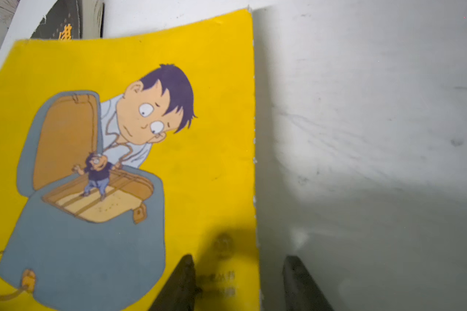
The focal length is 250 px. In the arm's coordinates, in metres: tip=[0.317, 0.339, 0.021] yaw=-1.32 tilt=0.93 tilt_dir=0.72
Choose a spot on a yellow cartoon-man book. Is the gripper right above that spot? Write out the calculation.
Yellow cartoon-man book: pixel (97, 179)
Spot straight below the gripper: (236, 268)
Gap right in the image ≈ -0.083 m
Gap up in the image ≈ 0.037 m
Image right, in the arm's axes = (cos(yaw), sin(yaw)) = (cos(-1.32), sin(-1.32)) = (0.248, -0.969)
Image up, in the arm's axes = (-sin(yaw), cos(yaw)) = (0.969, 0.248)
Move = gap right * image right + gap up * image up = -0.083 * (0.248, -0.969) + 0.037 * (0.969, 0.248) = (0.015, 0.090) m
Target = tip + move = (0.317, 0.339) + (0.015, 0.090) = (0.332, 0.429) m
Distance to move = sqrt(0.015^2 + 0.090^2) = 0.091 m
Lined up (within 0.02 m)? 0.091 >= 0.02, so no
